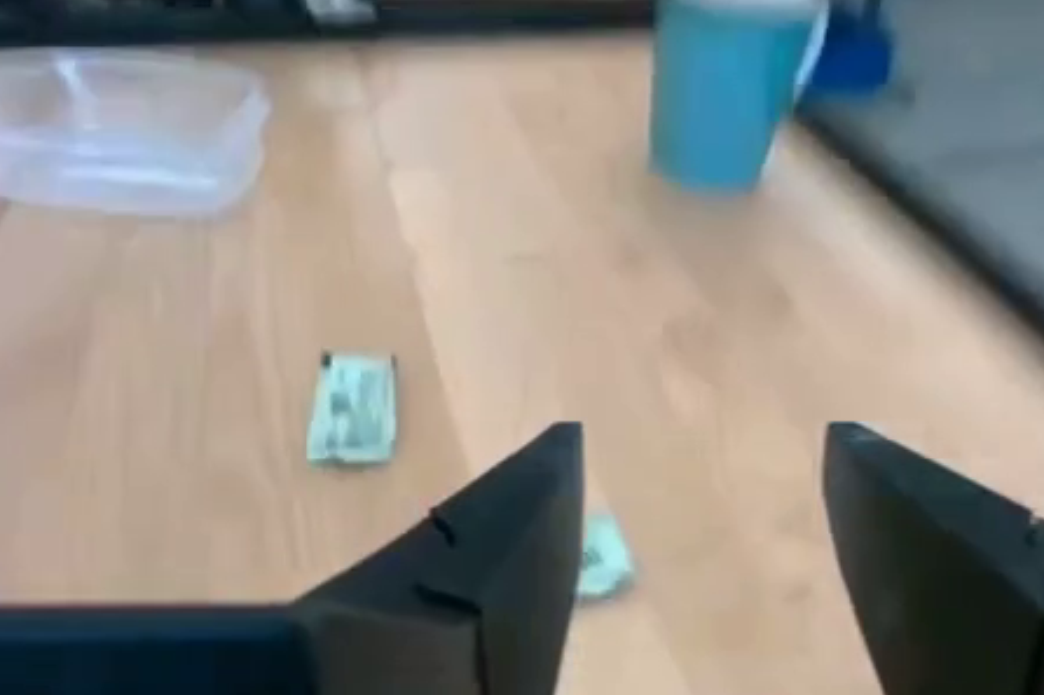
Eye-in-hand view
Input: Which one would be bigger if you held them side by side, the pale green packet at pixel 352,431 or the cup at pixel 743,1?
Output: cup
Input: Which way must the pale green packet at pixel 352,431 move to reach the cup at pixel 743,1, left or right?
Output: right
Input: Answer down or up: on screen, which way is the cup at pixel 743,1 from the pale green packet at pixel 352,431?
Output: up
